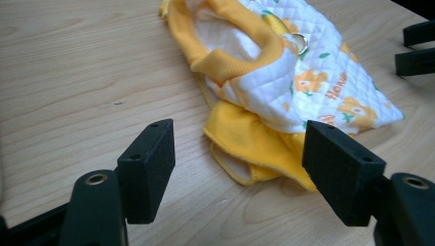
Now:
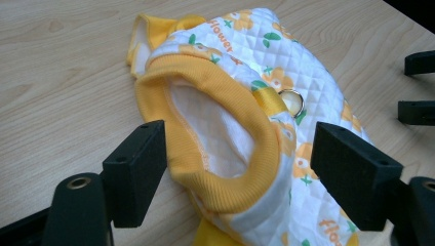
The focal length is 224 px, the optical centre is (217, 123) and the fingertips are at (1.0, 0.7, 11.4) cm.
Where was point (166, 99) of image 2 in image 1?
[190, 27]
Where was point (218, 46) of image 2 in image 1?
out of view
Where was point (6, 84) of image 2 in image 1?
[64, 16]
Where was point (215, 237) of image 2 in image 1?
[226, 108]
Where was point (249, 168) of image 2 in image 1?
[257, 59]
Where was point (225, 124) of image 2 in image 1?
[238, 40]
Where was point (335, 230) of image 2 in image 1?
[332, 118]
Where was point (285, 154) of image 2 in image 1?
[288, 48]
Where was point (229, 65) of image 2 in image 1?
[244, 0]
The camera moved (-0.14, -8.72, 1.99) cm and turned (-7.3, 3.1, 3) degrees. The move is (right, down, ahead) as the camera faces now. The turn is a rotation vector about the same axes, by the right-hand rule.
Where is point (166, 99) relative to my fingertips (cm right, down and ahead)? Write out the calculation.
Match in image 1: (190, 27)
Lens distortion: small
Without the rotation = (190, 27) rotated by (7.3, -3.1, -3) degrees = (169, -8)
Disparity in y = -8 − 99 = -107 px
Pixels from centre = -8 − 123 = -131 px
Depth = (focal length × move down − pixels from centre × move ahead) ÷ disparity = (224 × (-8.72) − (-131) × 1.99) ÷ (-107) = (-1953.28 − (-260.69)) ÷ (-107) = -1692.59 ÷ (-107) = 15.8 cm
Right of the camera = (x − centre x) × depth ÷ focal length = (166 − 217) × 15.8 ÷ 224 = -3.6 cm
Down from the camera = (y − centre y) × depth ÷ focal length = (99 − 123) × 15.8 ÷ 224 = -1.7 cm
Offset = (right, down, depth) − fingertips = (-3.6, -1.7, 15.8) − (1.0, 0.7, 11.4) = (-4.6, -2.4, 4.4) cm
Between the fingers? no
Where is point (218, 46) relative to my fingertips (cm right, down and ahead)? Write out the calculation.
Match in image 1: out of view, so can't triangulate
Estimated depth ≈ 17.9 cm
Right of the camera = (x − centre x) × depth ÷ focal length = (218 − 217) × 17.9 ÷ 224 = 0.1 cm
Down from the camera = (y − centre y) × depth ÷ focal length = (46 − 123) × 17.9 ÷ 224 = -6.2 cm
Offset = (right, down, depth) − fingertips = (0.1, -6.2, 17.9) − (1.0, 0.7, 11.4) = (-0.9, -6.9, 6.5) cm
Between the fingers? no
